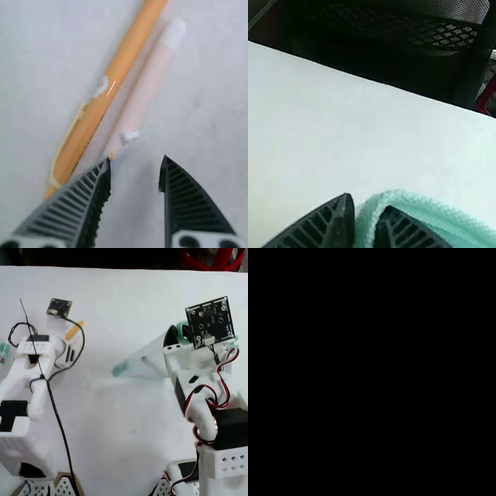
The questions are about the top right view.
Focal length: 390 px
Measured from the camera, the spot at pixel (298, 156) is 0.44 meters away.
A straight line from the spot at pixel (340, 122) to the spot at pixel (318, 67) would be 0.11 meters long.
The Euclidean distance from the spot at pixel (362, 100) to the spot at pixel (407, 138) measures 0.08 meters.
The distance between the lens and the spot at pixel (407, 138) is 0.49 meters.
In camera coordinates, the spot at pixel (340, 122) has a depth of 0.49 meters.
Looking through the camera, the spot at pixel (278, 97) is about 0.49 meters away.
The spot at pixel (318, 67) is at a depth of 0.55 meters.
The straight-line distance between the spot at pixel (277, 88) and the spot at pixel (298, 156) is 0.11 meters.
